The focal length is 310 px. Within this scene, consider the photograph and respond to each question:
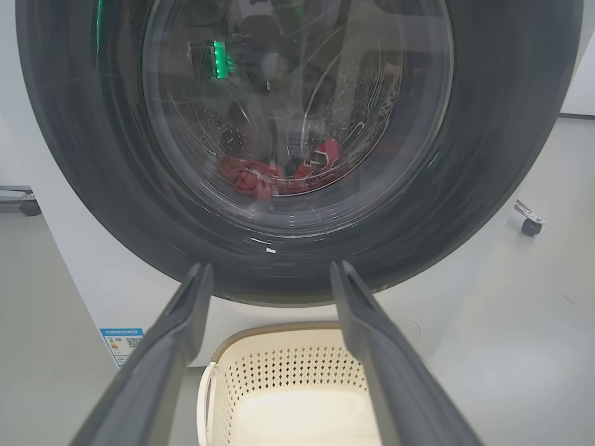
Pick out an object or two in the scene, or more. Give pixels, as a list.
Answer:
- red clothes [253,176]
- door [73,155]

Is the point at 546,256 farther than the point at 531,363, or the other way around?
the point at 546,256

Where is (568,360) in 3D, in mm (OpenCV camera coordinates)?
(511, 260, 600)

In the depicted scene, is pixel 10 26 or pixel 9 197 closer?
pixel 10 26

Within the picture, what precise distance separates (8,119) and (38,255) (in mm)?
601

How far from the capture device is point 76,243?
13.09 inches

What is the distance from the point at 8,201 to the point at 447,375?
1246 mm

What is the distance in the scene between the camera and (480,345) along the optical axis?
62.0 cm

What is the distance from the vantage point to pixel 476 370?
57.6 cm

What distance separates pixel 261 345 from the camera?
0.431 meters

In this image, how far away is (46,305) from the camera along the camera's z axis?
57.6cm

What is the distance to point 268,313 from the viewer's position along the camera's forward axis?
420 mm

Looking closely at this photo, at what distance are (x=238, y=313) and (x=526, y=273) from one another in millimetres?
748

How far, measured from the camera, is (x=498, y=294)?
0.735m

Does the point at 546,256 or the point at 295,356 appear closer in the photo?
the point at 295,356

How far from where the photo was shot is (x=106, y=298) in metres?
0.383

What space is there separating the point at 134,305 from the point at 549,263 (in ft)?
3.191

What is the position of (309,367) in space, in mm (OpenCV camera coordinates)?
(18, 222, 474)
